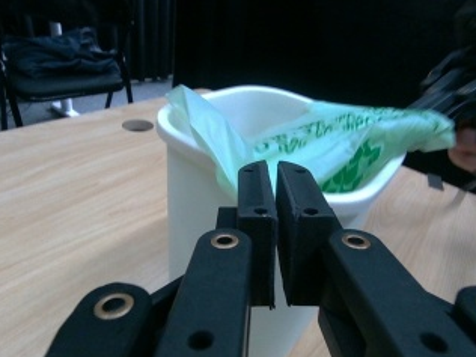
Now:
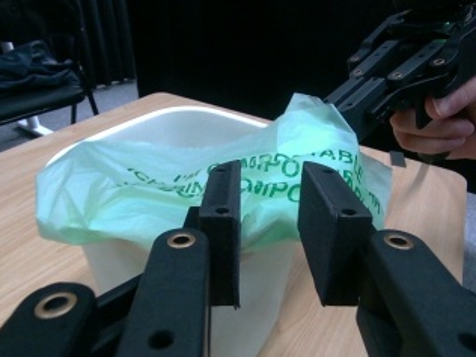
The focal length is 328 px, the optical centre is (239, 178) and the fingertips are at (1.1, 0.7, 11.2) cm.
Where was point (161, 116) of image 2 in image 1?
[245, 93]
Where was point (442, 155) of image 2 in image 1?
out of view
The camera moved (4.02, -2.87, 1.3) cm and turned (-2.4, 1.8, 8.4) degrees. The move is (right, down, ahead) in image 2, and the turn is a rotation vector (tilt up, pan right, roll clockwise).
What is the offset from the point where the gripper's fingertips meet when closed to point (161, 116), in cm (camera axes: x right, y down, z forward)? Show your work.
Same point in image 1: (245, 93)
Lens distortion: small
Corrected for the turn = (245, 93) rotated by (2.4, -1.8, -8.4) degrees = (221, 79)
Shift in x = 221 - 161 = 60 px
Pixels from centre = 221 - 239 = -18 px
Depth = (focal length * move right - pixels from centre * move ahead) / shift = (328 * 4.02 - (-18) * 1.3) / 60 = (1318.56 - (-23.4)) / 60 = 1341.96 / 60 = 22.4 cm
Right of the camera = (x - centre x) * depth / focal length = (161 - 239) * 22.4 / 328 = -5.3 cm
Down from the camera = (y - centre y) * depth / focal length = (116 - 178) * 22.4 / 328 = -4.2 cm
From the fingertips = (right, down, depth) - fingertips = (-5.3, -4.2, 22.4) - (1.1, 0.7, 11.2) = (-6.4, -4.9, 11.2) cm
Between the fingers? no
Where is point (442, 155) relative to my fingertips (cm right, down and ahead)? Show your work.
Same point in image 1: out of view, so can't triangulate
Estimated depth: about 27.2 cm
Right of the camera: about 17.0 cm
Down from the camera: about -1.9 cm
From the fingertips = (right, down, depth) - fingertips = (17.0, -1.9, 27.2) - (1.1, 0.7, 11.2) = (15.9, -2.6, 16.0) cm
Between the fingers? no
